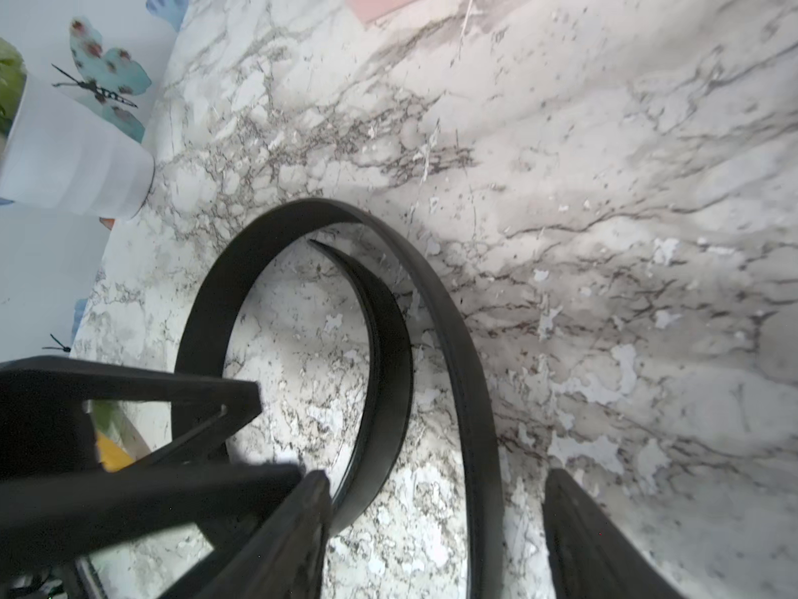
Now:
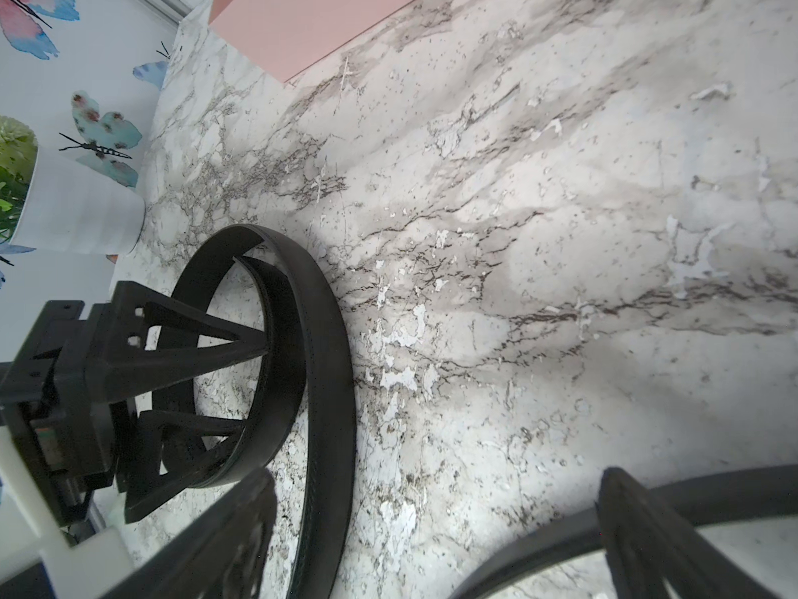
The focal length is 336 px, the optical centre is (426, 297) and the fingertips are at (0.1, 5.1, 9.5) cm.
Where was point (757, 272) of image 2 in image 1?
out of view
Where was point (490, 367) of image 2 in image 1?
[784, 465]
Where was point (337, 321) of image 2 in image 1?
[468, 349]
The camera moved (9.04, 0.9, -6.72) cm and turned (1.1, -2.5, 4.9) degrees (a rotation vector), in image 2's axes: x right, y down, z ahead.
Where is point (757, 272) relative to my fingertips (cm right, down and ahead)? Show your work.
Same point in image 1: out of view, so can't triangulate
Depth by eye ≈ 11.9 cm
Right of the camera = (x − centre x) × depth ÷ focal length = (757 − 426) × 11.9 ÷ 336 = 11.7 cm
Down from the camera = (y − centre y) × depth ÷ focal length = (272 − 297) × 11.9 ÷ 336 = -0.9 cm
Offset = (right, down, depth) − fingertips = (11.7, -0.9, 11.9) − (0.1, 5.1, 9.5) = (11.6, -6.0, 2.4) cm
Between the fingers? no
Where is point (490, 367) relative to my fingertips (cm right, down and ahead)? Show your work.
Same point in image 1: (784, 465)
Lens distortion: small
Without the rotation = (784, 465) rotated by (-1.1, 2.5, -4.9) degrees = (835, 448)
Disparity in x = 835 − 490 = 345 px
Pixels from centre = 835 − 426 = 409 px
Depth = (focal length × move right − pixels from centre × move ahead) ÷ disparity = (336 × 9.04 − 409 × (-6.72)) ÷ 345 = (3037.44 − (-2748.48)) ÷ 345 = 5785.92 ÷ 345 = 16.8 cm
Right of the camera ≈ 3.2 cm
Down from the camera ≈ 3.3 cm
Offset = (right, down, depth) − fingertips = (3.2, 3.3, 16.8) − (0.1, 5.1, 9.5) = (3.1, -1.8, 7.3) cm
Between the fingers? no
